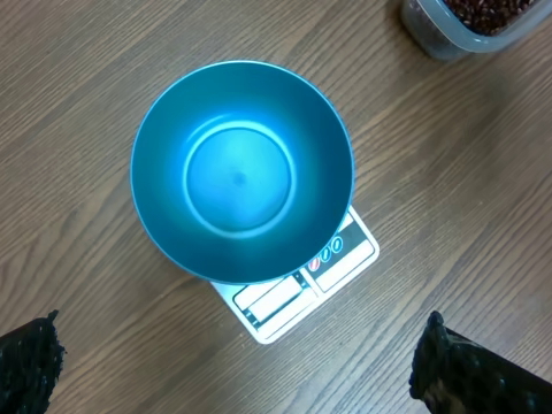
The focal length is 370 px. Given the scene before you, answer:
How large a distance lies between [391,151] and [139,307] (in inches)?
11.92

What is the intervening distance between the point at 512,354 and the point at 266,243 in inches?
11.82

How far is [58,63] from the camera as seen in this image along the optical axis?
35.4 cm

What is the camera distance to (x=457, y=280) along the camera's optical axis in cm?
40.9

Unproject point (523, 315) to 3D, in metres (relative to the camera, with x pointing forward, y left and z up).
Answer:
(0.420, -0.263, -0.116)

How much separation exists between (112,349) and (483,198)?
414 millimetres

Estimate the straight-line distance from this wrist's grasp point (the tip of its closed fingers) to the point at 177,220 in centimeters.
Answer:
22.9

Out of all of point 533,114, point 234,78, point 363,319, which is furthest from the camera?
point 533,114

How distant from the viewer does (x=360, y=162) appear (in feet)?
1.300

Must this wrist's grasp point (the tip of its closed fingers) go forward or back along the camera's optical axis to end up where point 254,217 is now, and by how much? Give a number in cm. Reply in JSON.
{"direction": "forward", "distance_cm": 24.9}

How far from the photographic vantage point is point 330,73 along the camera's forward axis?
1.291 ft

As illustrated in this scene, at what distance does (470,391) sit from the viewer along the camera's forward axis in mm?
80

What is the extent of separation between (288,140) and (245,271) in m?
0.124

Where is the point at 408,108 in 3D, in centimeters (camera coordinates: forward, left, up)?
(40.5, -13.8, 10.3)

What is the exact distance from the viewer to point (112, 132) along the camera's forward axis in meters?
0.360

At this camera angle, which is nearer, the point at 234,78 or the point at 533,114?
the point at 234,78

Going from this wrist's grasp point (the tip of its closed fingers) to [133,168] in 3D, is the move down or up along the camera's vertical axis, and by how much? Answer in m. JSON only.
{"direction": "up", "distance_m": 0.062}

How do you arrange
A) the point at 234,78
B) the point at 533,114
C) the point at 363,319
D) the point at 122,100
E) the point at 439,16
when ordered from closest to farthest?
the point at 234,78, the point at 439,16, the point at 122,100, the point at 363,319, the point at 533,114

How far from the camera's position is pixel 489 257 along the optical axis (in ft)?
1.362

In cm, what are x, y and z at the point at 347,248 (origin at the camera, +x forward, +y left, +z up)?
(37.5, -7.0, -4.1)

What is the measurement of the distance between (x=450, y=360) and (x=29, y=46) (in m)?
0.435

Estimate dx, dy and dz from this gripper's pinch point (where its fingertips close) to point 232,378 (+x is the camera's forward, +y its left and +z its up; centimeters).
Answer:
(27.8, 3.4, -13.9)

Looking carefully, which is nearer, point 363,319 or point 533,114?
point 363,319

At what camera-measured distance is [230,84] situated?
297 millimetres

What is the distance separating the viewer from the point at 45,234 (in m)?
0.348

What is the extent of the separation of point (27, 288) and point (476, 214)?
1.531 ft

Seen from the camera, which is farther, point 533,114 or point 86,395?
point 533,114
